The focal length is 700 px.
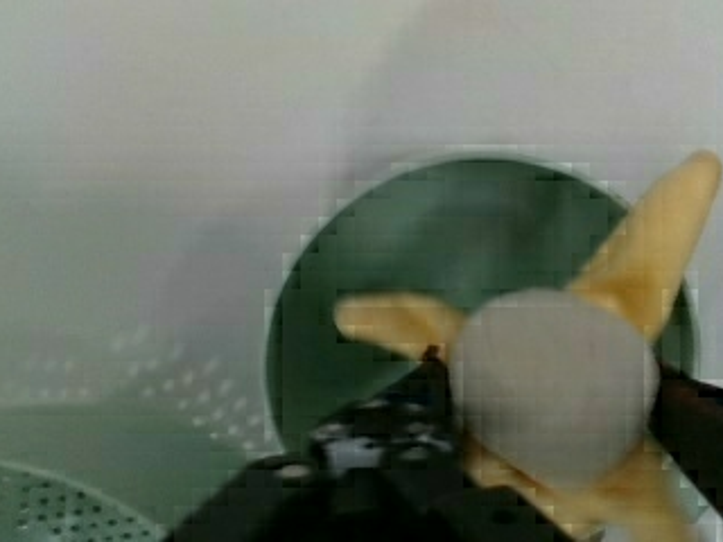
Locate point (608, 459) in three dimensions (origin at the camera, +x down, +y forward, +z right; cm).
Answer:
(4.0, 14.3, 5.2)

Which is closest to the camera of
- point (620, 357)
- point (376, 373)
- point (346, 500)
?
point (346, 500)

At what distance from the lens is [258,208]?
27.6cm

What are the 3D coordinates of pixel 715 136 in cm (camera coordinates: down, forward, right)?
(-5.3, 26.5, 13.9)

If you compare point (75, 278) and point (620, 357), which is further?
point (75, 278)

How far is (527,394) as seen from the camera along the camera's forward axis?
0.146 meters

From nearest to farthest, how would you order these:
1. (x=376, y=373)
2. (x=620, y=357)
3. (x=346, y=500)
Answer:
(x=346, y=500) < (x=620, y=357) < (x=376, y=373)

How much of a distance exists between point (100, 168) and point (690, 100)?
9.30 inches

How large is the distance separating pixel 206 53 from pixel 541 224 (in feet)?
0.501

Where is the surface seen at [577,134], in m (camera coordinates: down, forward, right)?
(-0.054, 0.271, 0.085)

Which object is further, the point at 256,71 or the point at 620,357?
the point at 256,71

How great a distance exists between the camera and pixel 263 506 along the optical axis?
95 mm

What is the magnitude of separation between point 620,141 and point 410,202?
86mm

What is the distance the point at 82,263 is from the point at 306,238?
3.41 inches

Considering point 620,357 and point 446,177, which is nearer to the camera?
point 620,357

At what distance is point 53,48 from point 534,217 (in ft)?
0.684

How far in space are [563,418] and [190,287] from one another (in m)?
0.169

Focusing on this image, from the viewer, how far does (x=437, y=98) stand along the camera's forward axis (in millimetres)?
278

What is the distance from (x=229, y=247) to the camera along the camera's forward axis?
0.274 metres

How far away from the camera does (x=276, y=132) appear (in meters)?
0.282

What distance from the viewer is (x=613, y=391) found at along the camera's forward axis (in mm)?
146

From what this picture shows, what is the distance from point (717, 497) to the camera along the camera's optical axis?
0.445 ft

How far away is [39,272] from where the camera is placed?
278 mm
